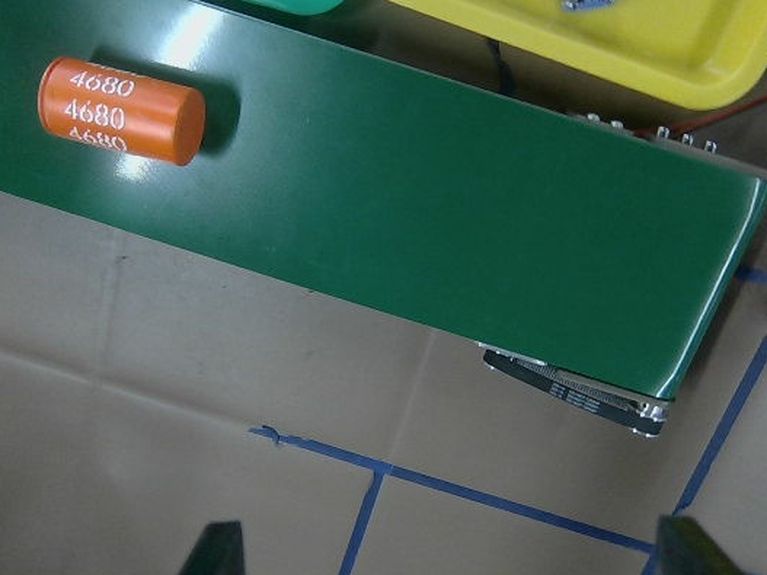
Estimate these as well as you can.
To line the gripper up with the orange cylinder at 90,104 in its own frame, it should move 0.18 metres to the left and 0.14 metres up.
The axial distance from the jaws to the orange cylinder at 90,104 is 0.23 metres.
